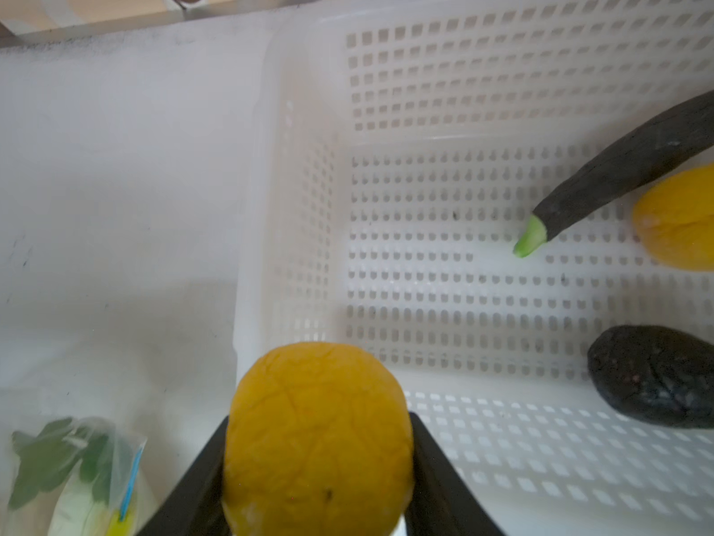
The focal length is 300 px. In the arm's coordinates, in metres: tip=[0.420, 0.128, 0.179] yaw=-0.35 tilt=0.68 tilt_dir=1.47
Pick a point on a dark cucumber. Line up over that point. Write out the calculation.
Dark cucumber: pixel (640, 162)
Spot straight below the gripper: (315, 431)
Offset right in the picture ≈ 0.195 m
Offset up in the picture ≈ 0.129 m
Picture right, in the arm's axes = (cos(yaw), sin(yaw)) = (cos(-0.35), sin(-0.35)) = (0.939, -0.343)
Picture up, in the arm's axes = (-sin(yaw), cos(yaw)) = (0.343, 0.939)
Move = offset right × picture right + offset up × picture up = 0.195 × (0.939, -0.343) + 0.129 × (0.343, 0.939) = (0.227, 0.054) m
New position = tip + move = (0.420, 0.128) + (0.227, 0.054) = (0.647, 0.182) m
Distance to move = √(0.227² + 0.054²) = 0.233 m
Lined up before moving (within 0.02 m)? 0.233 ≥ 0.02, so no
